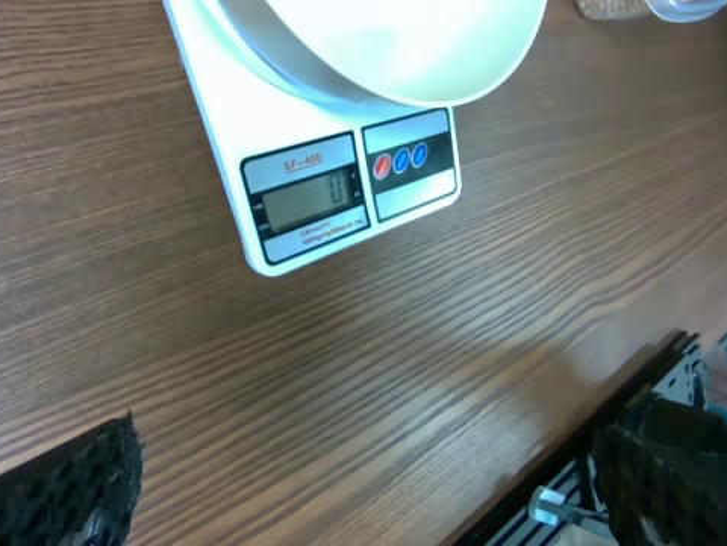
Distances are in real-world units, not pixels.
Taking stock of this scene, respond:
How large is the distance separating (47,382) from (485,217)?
283 mm

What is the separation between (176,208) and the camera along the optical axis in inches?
9.48

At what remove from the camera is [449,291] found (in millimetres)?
346

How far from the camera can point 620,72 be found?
44.3 centimetres

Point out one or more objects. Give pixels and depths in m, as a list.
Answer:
- white scale [335,188]: 0.267 m
- empty white bowl [394,53]: 0.249 m

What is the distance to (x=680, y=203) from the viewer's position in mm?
530

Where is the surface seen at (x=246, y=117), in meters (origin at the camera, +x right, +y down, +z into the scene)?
(-0.055, -0.073, 0.234)

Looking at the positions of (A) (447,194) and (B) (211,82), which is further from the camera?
(A) (447,194)

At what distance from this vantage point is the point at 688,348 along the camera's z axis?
1.711 feet

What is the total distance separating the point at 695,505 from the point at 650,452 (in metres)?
0.013

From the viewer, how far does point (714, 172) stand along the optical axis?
22.42 inches

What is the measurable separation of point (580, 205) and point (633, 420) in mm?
207

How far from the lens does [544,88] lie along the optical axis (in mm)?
385

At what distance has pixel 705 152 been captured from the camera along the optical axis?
21.75 inches

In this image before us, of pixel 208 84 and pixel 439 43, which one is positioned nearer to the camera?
pixel 208 84

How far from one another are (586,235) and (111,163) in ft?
1.239

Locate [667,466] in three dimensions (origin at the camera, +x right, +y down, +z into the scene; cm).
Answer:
(4.9, 3.1, 7.6)

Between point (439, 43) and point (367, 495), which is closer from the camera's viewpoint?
point (439, 43)
